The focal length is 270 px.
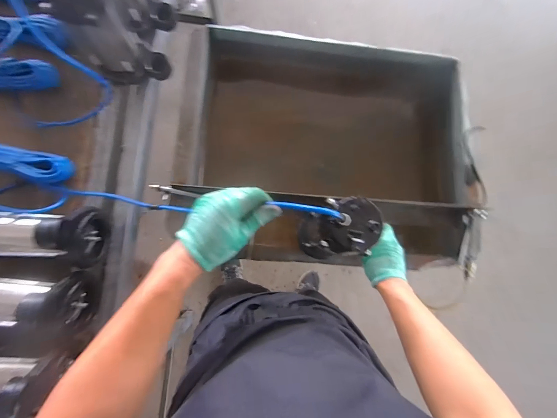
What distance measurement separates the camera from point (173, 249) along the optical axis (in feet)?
1.110

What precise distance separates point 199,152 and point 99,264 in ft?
1.140

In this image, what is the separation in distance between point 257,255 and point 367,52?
59.2cm

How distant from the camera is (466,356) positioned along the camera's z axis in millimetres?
392

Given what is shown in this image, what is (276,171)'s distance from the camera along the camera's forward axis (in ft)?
2.889

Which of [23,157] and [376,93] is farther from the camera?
[376,93]

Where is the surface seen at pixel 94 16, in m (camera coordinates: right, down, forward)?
(-0.325, -0.340, 0.469)

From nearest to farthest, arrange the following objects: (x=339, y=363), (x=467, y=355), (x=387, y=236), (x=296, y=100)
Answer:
(x=339, y=363) < (x=467, y=355) < (x=387, y=236) < (x=296, y=100)

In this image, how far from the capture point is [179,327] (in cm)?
113.1

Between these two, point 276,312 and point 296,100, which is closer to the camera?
point 276,312

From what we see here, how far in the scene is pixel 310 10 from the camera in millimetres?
1931

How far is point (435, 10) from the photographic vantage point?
1649 mm

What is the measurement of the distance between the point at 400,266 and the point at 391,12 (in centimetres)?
192.8

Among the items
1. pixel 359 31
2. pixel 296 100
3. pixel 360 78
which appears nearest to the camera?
pixel 360 78

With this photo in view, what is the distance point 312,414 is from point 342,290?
3.729ft

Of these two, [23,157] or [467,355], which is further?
[23,157]

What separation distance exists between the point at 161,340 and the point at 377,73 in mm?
765

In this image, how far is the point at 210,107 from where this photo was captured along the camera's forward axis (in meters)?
0.779

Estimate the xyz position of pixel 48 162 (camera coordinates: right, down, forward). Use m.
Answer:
(-0.476, -0.097, 0.551)

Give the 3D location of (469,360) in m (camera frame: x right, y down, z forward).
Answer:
(0.275, 0.218, 0.385)

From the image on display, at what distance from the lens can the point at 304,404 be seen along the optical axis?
241mm

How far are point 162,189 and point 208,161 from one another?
0.884ft

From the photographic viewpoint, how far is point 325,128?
2.700 feet
